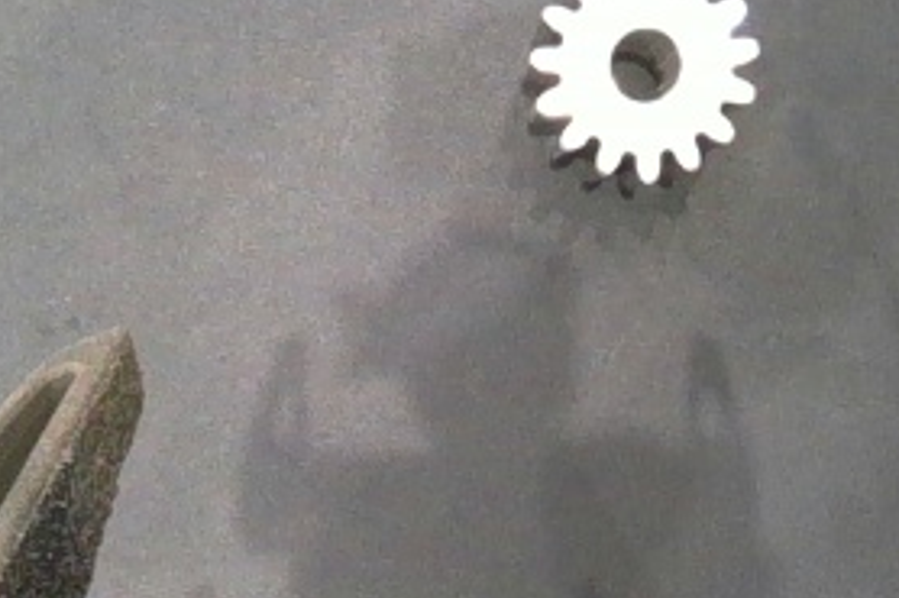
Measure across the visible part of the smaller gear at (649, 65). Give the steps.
Physical span ≈ 4.5 cm
Edges: (545, 9), (725, 106)
Span in pixels = √((725 - 545)² + (106 - 9)²) = 204 px
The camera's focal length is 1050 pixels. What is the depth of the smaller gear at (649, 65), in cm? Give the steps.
Depth = focal length × physical span / span in pixels = 1050 × 4.5 / 204 = 23.2 cm
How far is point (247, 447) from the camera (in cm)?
27.2
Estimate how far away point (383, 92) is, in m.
0.26
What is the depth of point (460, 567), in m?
0.28
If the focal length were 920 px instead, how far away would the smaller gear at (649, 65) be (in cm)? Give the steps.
Depth = focal length × physical span / span in pixels = 920 × 4.5 / 204 = 20.3 cm
